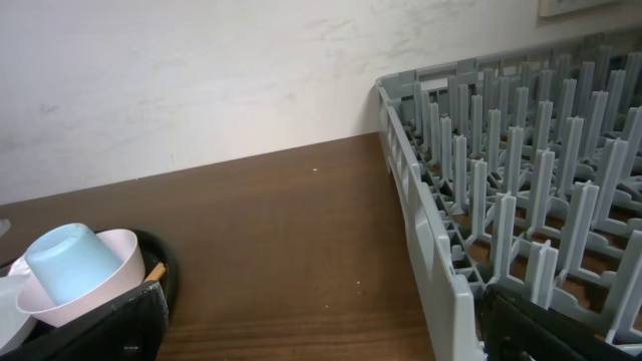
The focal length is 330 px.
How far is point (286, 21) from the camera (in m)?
0.524
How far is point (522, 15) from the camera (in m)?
0.508
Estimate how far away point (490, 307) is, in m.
0.089
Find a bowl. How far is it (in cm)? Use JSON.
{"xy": [34, 302], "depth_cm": 32.7}
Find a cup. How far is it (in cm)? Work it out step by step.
Position in the image: (72, 262)
Opposite edges: (51, 231), (92, 288)
Size in the image = √((92 − 51)² + (288 − 231)²) = 70 px
Real size ≈ 7.2 cm
Depth = focal length × real size ÷ size in the image = 330 × 7.2 ÷ 70 = 33.9 cm
